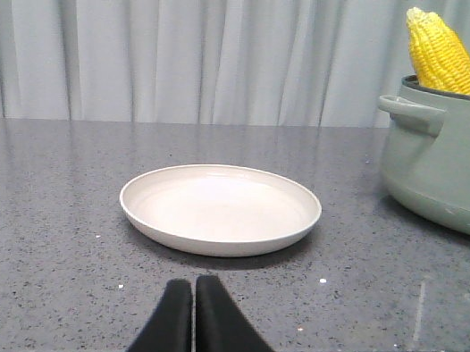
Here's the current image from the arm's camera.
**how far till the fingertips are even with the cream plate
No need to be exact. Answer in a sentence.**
Moving straight along its axis, the tool tip reaches the level of the cream plate after 326 millimeters.

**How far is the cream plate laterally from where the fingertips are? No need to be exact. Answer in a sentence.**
Measured left/right from the fingertips, the cream plate sits 34 millimeters right.

